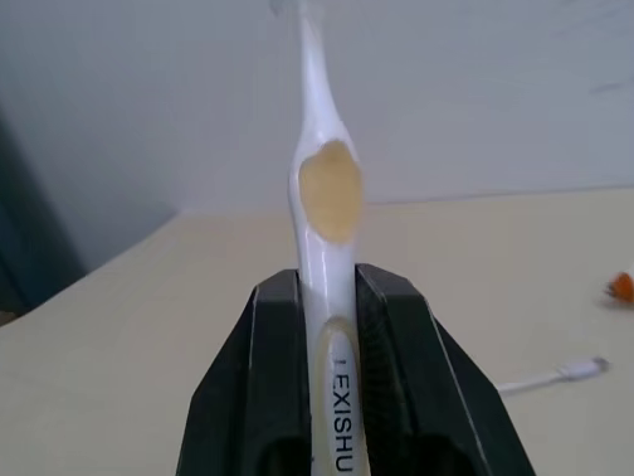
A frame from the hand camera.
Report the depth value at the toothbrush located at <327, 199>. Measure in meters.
0.10 meters
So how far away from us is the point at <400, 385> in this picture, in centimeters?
6 centimeters
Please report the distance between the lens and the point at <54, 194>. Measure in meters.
0.93 meters
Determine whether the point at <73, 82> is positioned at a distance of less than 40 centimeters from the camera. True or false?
false
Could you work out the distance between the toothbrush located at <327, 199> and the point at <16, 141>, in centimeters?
100 centimeters
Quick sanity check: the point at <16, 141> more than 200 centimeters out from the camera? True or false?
false
